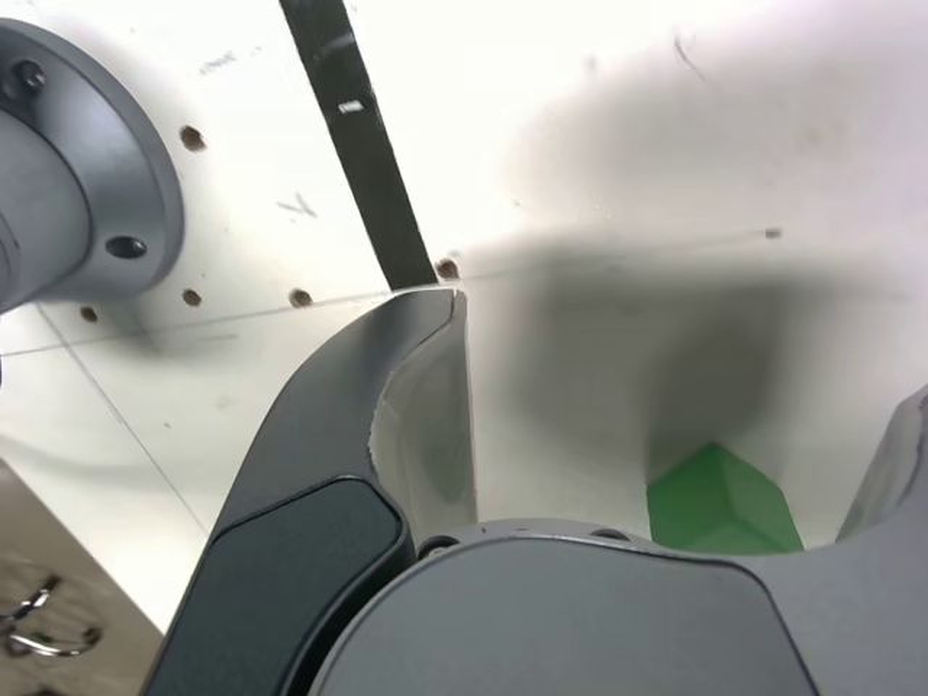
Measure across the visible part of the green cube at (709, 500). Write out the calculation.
True size ≈ 5.4 cm
Edges: (649, 503), (783, 497)
Size in pixels = √((783 − 649)² + (503 − 497)²) = 134 px
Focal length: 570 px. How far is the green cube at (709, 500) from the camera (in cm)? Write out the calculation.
Distance from the camera = focal length × true size ÷ size in pixels = 570 × 5.4 ÷ 134 = 23.0 cm
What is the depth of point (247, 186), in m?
0.209
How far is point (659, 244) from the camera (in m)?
0.193
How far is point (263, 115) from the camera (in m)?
0.193
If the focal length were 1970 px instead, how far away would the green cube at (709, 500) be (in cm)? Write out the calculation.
Distance from the camera = focal length × true size ÷ size in pixels = 1970 × 5.4 ÷ 134 = 79.4 cm
